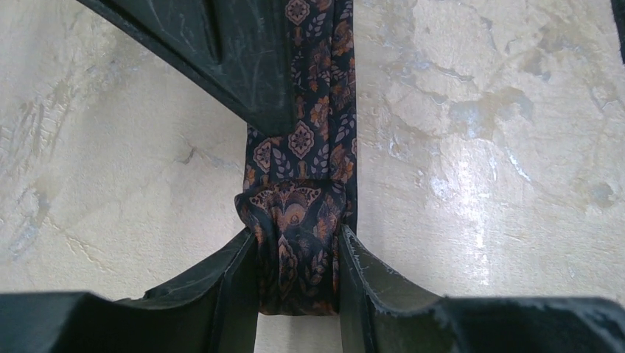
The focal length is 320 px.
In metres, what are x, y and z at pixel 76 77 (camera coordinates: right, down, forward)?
(-0.178, -0.074, 0.233)

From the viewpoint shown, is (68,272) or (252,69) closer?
(252,69)

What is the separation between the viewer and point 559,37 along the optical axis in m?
0.19

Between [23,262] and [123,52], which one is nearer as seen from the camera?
[23,262]

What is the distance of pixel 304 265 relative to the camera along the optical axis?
0.13 m

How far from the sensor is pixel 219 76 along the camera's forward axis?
0.11 m

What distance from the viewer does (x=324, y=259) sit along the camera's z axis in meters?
0.13

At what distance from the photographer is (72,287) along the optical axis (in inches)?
7.35

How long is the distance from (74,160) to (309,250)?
0.18 metres

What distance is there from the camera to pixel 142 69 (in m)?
0.23

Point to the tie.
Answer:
(310,147)

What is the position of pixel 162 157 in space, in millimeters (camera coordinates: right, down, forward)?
(-99, -13, 204)

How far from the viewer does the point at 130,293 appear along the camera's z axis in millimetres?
181

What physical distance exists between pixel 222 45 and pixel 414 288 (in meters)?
0.09

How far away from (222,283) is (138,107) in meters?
0.18

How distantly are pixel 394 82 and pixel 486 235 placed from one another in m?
0.10

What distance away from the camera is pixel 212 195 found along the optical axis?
0.629 feet

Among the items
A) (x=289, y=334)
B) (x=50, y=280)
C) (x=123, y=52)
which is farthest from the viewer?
(x=123, y=52)
